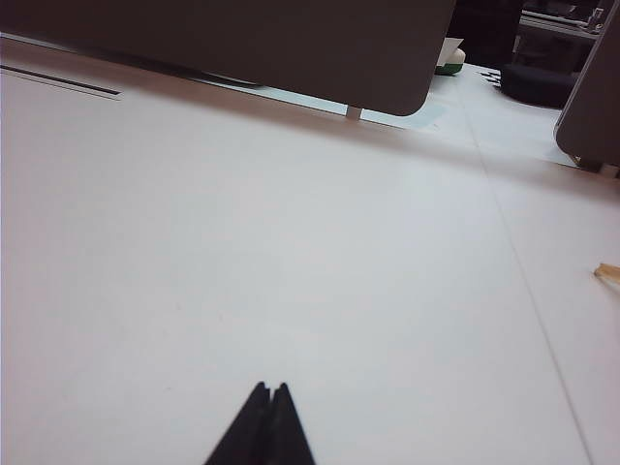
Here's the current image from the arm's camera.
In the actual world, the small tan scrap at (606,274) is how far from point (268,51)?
Around 0.538 m
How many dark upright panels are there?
Two.
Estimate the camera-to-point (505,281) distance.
Around 0.412 m
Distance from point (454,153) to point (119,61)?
Around 0.571 m
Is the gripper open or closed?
It looks closed, or nearly so.
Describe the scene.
A mostly bare white tabletop fills the view, with a thin seam running along its right side. Dark panels stand across the far part of the table, with a gap between them showing some dark items behind. A dark pointed gripper tip shows at the bottom, and a small tan piece lies at the right edge.
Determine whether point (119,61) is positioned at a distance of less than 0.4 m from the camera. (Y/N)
N
